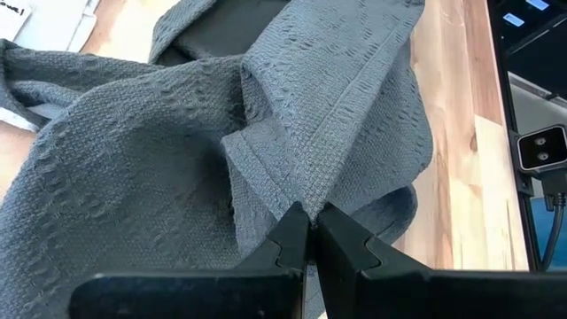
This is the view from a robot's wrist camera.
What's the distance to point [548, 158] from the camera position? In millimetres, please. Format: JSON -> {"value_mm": 294}
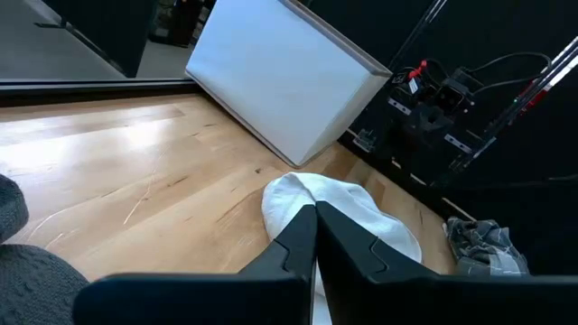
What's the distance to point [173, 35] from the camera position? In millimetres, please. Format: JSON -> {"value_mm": 2730}
